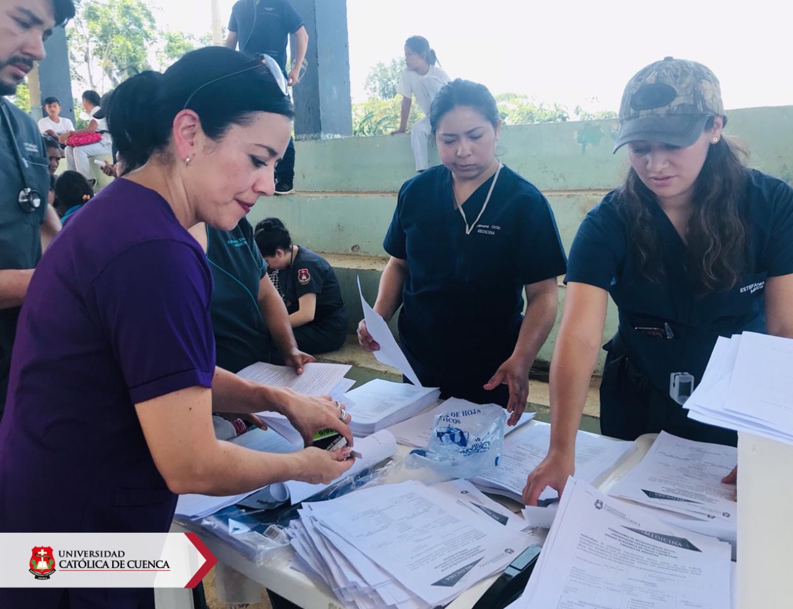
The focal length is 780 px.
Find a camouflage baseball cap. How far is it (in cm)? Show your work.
Location: (668, 103)
Endpoints: (619, 126), (718, 81)
Apparent span = √((718 - 619)² + (126 - 81)²) = 109 px
Actual span ≈ 19.6 cm
Depth = focal length · actual span / apparent span = 780 · 19.6 / 109 = 140.3 cm
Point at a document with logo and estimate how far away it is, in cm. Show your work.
Location: (413, 541)
Endpoints: (300, 518), (515, 557)
Apparent span = √((515 - 300)² + (557 - 518)²) = 219 px
Actual span ≈ 31.5 cm
Depth = focal length · actual span / apparent span = 780 · 31.5 / 219 = 112.2 cm
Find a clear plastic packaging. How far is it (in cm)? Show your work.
Location: (274, 522)
Endpoints: (191, 530), (397, 465)
Apparent span = √((397 - 191)² + (530 - 465)²) = 216 px
Actual span ≈ 33.4 cm
Depth = focal length · actual span / apparent span = 780 · 33.4 / 216 = 120.6 cm
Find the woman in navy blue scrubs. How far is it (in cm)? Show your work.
Location: (470, 261)
Endpoints: (463, 81), (475, 401)
Apparent span = √((475 - 463)² + (401 - 81)²) = 320 px
Actual span ≈ 78.6 cm
Depth = focal length · actual span / apparent span = 780 · 78.6 / 320 = 191.6 cm
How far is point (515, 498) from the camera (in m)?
1.276
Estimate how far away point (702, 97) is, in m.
1.413
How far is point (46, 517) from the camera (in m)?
1.064
